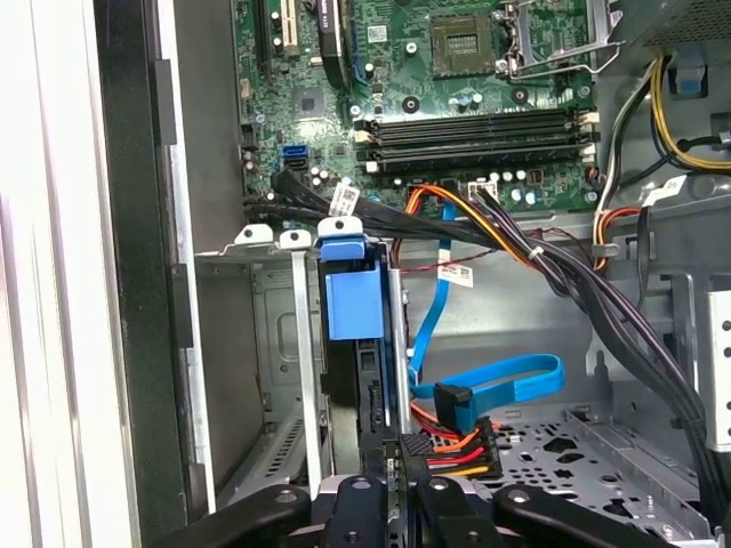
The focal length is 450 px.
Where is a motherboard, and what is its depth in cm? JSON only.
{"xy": [386, 97], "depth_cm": 31.6}
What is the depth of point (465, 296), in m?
0.336
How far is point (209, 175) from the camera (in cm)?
25.1
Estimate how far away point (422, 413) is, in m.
0.238
